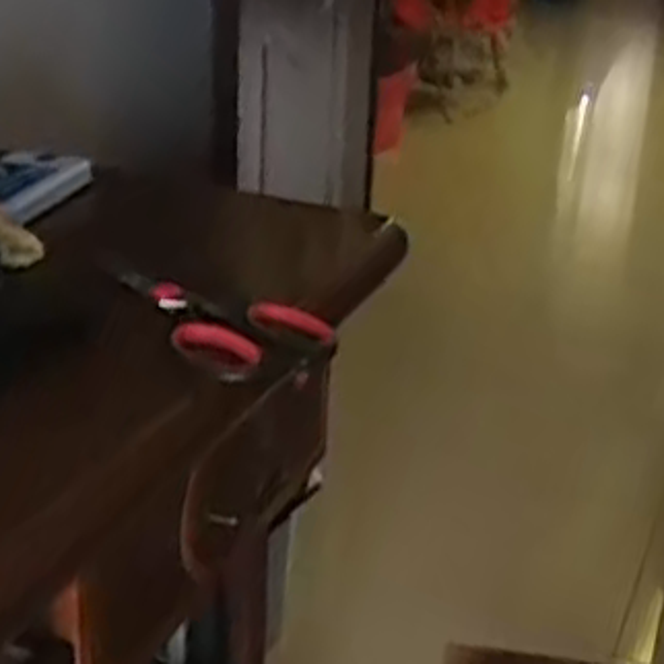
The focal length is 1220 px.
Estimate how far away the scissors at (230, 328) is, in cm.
72.8
